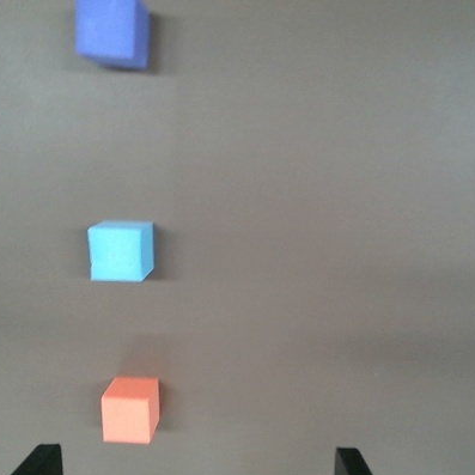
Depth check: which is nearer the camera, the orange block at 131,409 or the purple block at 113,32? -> purple block
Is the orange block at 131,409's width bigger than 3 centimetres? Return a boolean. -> True
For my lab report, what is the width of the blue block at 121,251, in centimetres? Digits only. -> 7.5
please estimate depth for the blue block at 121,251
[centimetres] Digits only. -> 52.3
